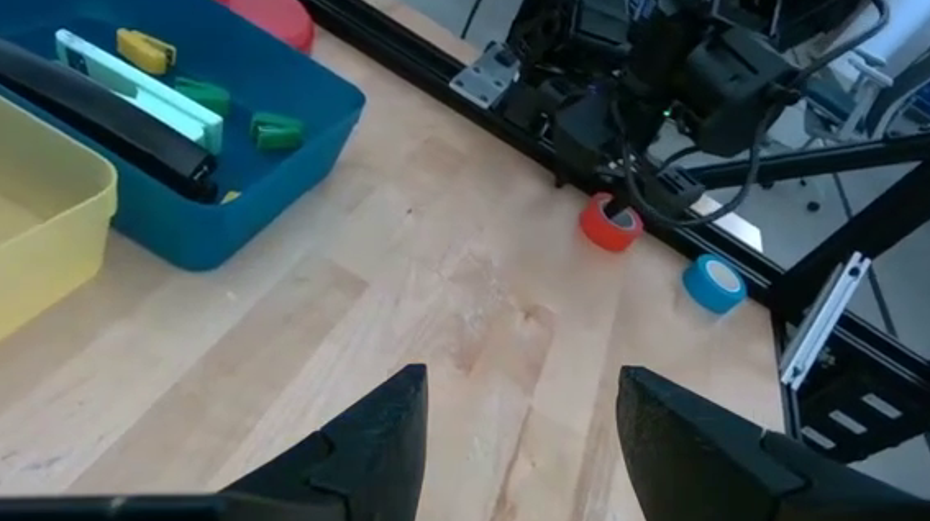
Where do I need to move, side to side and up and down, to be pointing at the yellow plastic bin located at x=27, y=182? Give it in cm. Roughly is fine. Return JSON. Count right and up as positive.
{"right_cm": -26, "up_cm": 1}

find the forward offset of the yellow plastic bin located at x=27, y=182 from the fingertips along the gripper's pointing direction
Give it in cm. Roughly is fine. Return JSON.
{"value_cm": 20}

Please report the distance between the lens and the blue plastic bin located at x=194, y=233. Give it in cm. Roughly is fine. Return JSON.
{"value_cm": 30}

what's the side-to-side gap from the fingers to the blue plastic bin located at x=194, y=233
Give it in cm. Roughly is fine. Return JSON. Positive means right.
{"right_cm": -17}

